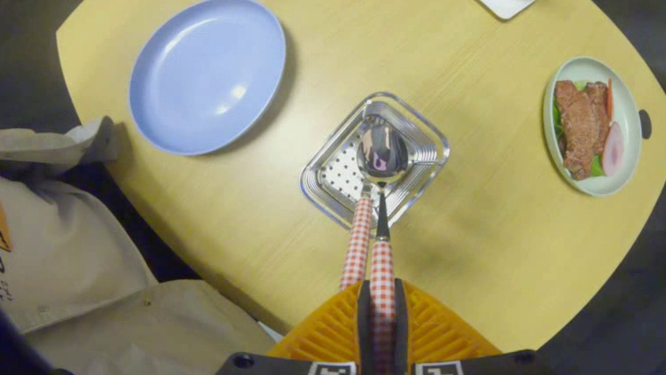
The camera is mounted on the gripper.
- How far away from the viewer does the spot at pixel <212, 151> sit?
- 11.4 in.
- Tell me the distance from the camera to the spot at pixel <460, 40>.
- 10.8 in.
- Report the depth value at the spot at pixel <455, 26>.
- 10.7 in.
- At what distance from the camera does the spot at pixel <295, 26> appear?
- 11.6 in.
